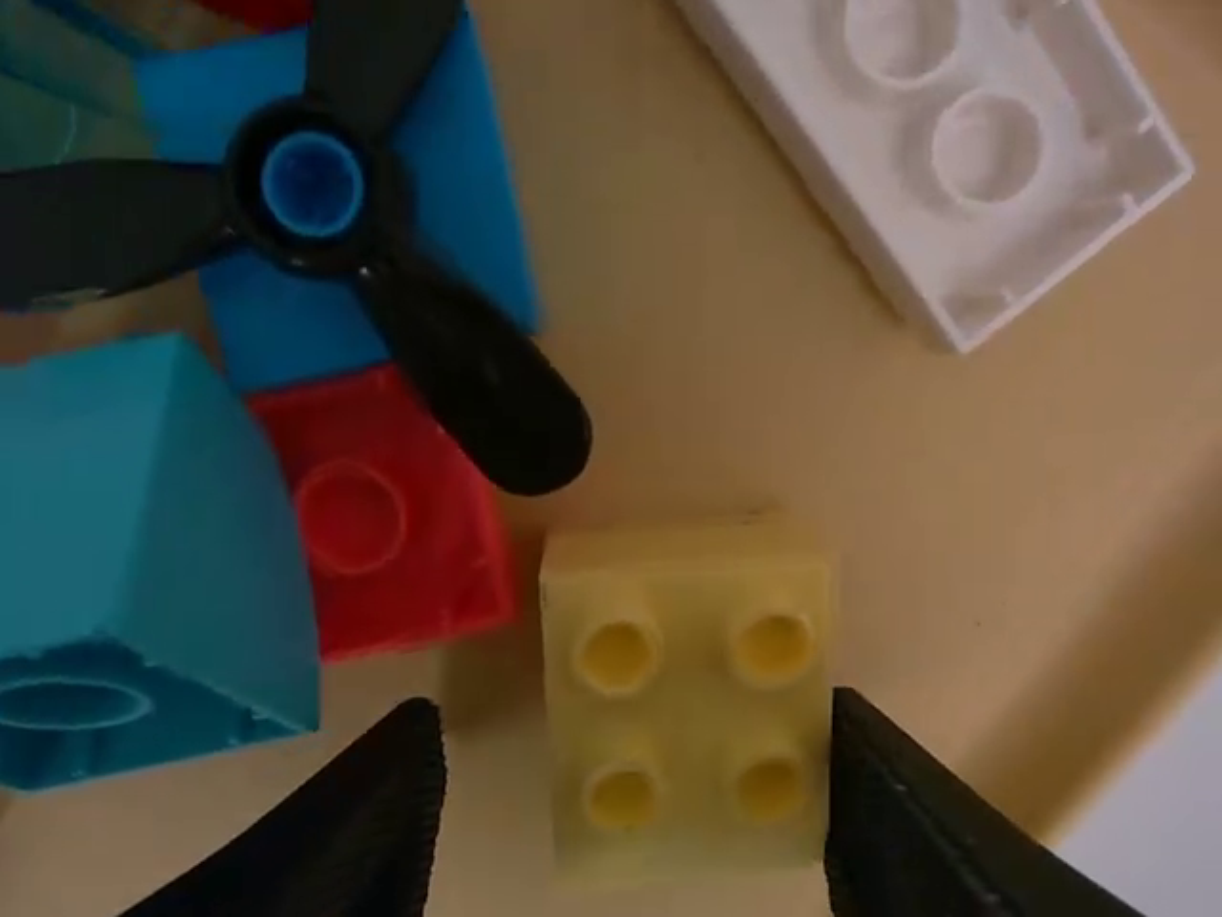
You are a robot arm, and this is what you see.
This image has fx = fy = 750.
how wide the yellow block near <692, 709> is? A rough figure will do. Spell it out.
Three centimetres.

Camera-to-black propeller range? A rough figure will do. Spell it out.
Seven centimetres.

